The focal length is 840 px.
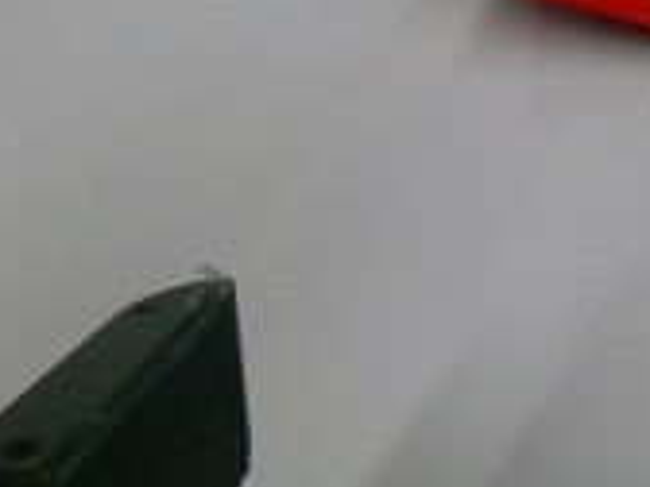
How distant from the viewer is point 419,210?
0.545 feet

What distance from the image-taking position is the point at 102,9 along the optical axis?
8.16 inches

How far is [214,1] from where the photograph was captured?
0.669ft

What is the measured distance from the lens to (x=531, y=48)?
184 millimetres

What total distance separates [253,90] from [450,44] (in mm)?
44

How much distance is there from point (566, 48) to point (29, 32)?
0.120m

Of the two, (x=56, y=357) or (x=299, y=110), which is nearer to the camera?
(x=56, y=357)

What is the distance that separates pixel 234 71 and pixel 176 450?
0.123 meters

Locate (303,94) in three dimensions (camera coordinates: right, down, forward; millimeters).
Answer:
(-4, -32, 186)

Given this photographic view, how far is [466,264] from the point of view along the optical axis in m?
0.158

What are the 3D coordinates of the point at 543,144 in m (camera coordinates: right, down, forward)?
(0.045, -0.021, 0.170)

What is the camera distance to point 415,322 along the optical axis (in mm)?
153

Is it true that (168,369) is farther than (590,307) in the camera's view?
No

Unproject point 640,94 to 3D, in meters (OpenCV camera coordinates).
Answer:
(0.068, -0.032, 0.173)

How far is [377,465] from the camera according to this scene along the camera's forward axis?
5.53 inches

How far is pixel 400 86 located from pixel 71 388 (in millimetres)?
122

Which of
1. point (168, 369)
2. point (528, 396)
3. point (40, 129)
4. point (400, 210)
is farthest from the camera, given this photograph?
point (40, 129)

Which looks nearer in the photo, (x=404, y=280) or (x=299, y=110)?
(x=404, y=280)

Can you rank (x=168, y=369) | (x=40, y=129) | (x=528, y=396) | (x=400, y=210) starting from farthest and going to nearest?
(x=40, y=129) → (x=400, y=210) → (x=528, y=396) → (x=168, y=369)

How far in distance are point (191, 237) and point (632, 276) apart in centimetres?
8.5

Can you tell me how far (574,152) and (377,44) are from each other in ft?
0.170

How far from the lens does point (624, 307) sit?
0.148m

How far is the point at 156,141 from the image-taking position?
0.185 meters
